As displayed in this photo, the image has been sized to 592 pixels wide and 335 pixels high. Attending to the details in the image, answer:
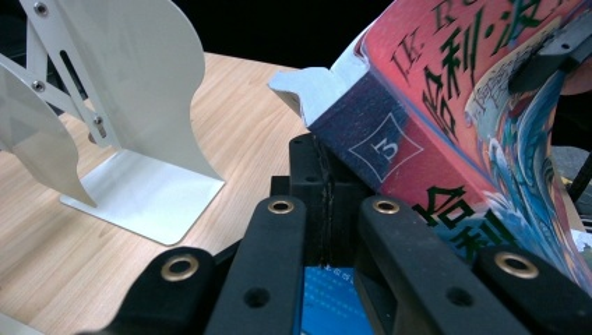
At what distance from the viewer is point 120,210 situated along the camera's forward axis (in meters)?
0.277

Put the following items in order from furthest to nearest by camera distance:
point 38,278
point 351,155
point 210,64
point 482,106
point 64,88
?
point 210,64 > point 64,88 > point 38,278 > point 482,106 > point 351,155

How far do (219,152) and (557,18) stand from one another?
0.297 m

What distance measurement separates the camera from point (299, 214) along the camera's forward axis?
7.6 cm

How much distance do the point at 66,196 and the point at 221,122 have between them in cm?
18.2

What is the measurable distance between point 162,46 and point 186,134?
8.3cm

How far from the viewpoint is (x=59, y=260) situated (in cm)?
24.0

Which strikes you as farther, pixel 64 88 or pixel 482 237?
pixel 64 88

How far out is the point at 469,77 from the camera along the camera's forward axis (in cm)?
11.4

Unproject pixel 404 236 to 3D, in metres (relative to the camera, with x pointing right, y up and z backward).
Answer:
(0.024, -0.015, -0.066)

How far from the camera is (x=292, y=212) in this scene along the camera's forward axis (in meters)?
0.077

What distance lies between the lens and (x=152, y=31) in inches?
8.70

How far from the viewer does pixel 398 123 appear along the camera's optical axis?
0.277ft

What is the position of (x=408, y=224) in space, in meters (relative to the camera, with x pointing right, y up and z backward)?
(0.027, -0.013, -0.071)

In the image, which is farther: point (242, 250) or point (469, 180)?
point (469, 180)

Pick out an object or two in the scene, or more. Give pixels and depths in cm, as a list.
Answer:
- blue cover [328, 300]: 19.5 cm
- blue winged creature [475, 105]: 11.8 cm
- expanding white metal bookend rack [140, 105]: 28.1 cm

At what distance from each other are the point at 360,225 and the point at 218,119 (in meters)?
0.342

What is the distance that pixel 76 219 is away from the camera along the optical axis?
0.268 meters
